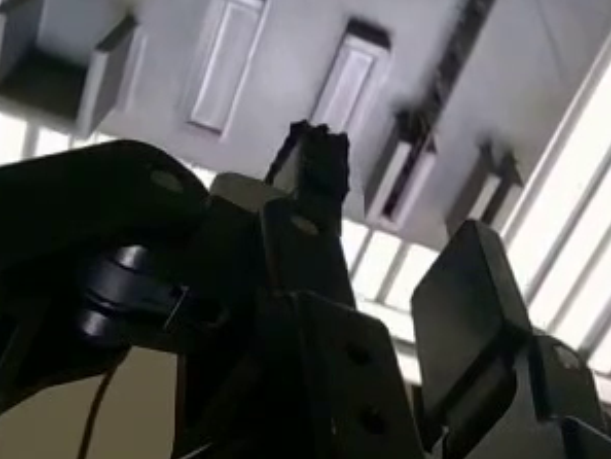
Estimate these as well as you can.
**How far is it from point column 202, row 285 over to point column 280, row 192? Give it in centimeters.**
Just about 2.8 centimeters.

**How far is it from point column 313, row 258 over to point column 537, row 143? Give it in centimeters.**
Just about 22.5 centimeters.

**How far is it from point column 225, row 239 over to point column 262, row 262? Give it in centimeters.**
Just about 0.7 centimeters.

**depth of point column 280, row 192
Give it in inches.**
I'd say 5.1 inches.

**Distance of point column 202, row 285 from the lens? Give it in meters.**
About 0.105 meters from the camera.

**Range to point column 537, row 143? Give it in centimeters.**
I'd say 31.3 centimeters.

